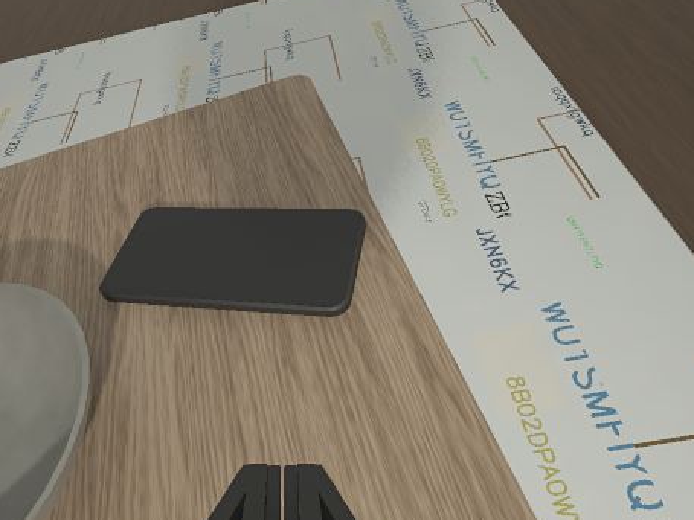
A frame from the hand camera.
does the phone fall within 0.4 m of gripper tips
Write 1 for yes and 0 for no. 1
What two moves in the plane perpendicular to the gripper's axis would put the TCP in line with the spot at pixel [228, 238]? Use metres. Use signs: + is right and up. -0.03, +0.01
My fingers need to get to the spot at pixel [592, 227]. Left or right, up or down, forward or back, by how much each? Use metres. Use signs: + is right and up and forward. +0.17, +0.02, +0.21
